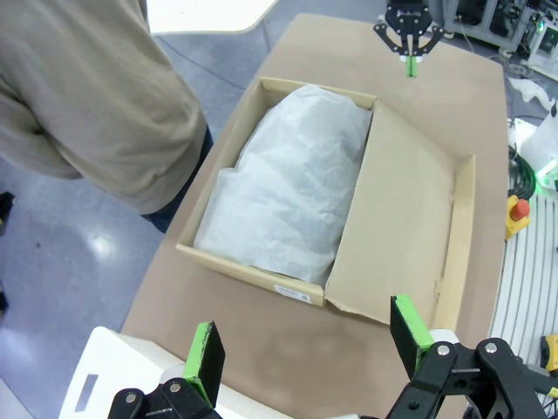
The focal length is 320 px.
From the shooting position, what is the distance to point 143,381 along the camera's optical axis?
44.2cm

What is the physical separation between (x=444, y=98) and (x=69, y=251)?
2033 millimetres

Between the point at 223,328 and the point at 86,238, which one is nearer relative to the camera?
the point at 223,328

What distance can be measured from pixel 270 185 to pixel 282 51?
0.470m

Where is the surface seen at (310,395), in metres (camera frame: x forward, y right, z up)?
(0.430, 0.048, -0.278)

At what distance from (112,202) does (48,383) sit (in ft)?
4.081

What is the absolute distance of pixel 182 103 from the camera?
634mm

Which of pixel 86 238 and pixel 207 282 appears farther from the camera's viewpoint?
pixel 86 238

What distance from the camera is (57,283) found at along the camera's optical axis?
159.7 centimetres

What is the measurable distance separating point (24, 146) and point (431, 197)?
2.291ft

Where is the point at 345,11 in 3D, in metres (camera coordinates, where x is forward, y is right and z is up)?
(2.099, 0.522, 1.593)

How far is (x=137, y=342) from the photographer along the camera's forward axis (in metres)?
0.409

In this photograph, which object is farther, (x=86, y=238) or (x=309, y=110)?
(x=86, y=238)

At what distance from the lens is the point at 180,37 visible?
2214 millimetres

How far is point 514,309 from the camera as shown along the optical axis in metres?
0.546

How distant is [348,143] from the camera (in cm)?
50.6

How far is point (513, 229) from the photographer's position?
56.2 cm
